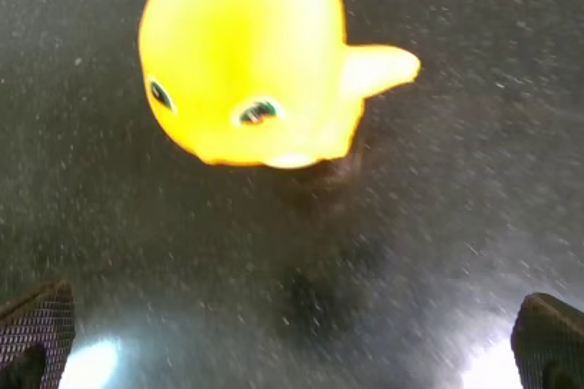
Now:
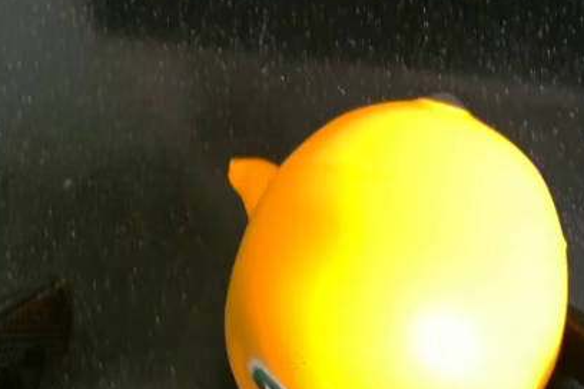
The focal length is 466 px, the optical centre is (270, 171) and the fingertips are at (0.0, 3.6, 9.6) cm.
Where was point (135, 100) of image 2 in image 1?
out of view
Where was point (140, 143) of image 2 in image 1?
[131, 26]
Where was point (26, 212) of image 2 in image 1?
[48, 85]
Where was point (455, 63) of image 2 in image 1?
out of view
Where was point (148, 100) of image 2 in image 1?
out of view
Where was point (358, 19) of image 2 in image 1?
out of view
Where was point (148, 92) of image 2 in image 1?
out of view
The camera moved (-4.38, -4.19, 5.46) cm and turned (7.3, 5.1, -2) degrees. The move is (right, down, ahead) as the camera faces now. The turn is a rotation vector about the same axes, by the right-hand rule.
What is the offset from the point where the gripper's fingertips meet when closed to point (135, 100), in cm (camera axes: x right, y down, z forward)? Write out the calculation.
Match in image 1: out of view, so can't triangulate
Depth by eye ≈ 23.6 cm
Right of the camera = (x - centre x) × depth / focal length = (135 - 270) × 23.6 / 466 = -6.8 cm
Down from the camera = (y - centre y) × depth / focal length = (100 - 171) × 23.6 / 466 = -3.6 cm
Offset = (right, down, depth) - fingertips = (-6.8, -3.6, 23.6) - (0.0, 3.6, 9.6) = (-6.8, -7.2, 14.0) cm
If I closed now, would that point be between the fingertips? no
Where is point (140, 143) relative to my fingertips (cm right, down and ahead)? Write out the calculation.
Match in image 1: (131, 26)
Lens distortion: small
With the camera's turn undone = (131, 26) rotated by (-7.3, -5.1, 2) degrees = (94, 80)
Parallax in y = 80 - 143 = -63 px
Pixels from centre = 80 - 171 = -91 px
Depth = (focal length × move down - pixels from centre × move ahead) / parallax = (466 × (-4.19) - (-91) × 5.46) / (-63) = (-1952.54 - (-496.86)) / (-63) = -1455.68 / (-63) = 23.1 cm
Right of the camera = (x - centre x) × depth / focal length = (140 - 270) × 23.1 / 466 = -6.4 cm
Down from the camera = (y - centre y) × depth / focal length = (143 - 171) × 23.1 / 466 = -1.4 cm
Offset = (right, down, depth) - fingertips = (-6.4, -1.4, 23.1) - (0.0, 3.6, 9.6) = (-6.4, -5.0, 13.5) cm
If I closed now, would that point be between the fingertips? no
